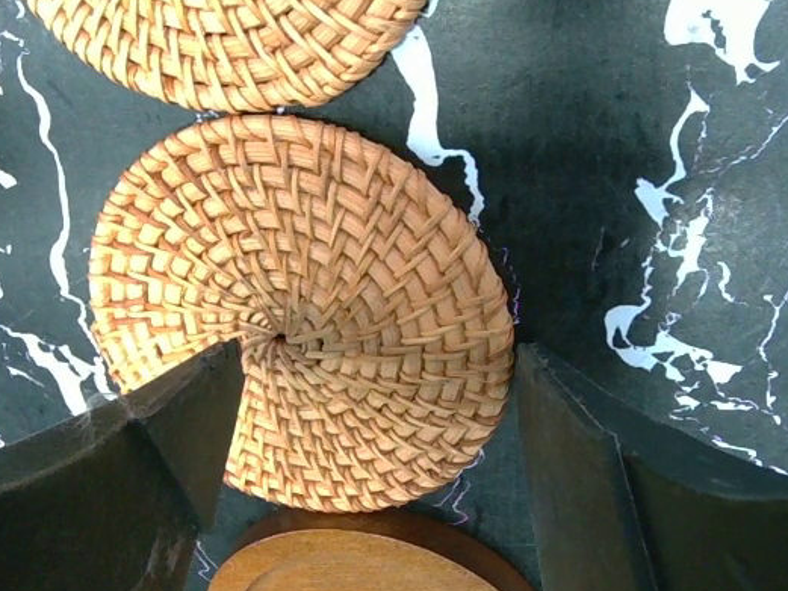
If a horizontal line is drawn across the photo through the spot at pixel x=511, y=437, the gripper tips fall above it.
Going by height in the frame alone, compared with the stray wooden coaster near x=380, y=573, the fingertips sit higher.
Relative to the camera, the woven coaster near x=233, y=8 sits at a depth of 13 cm.
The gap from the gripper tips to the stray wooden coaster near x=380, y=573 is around 7 cm.
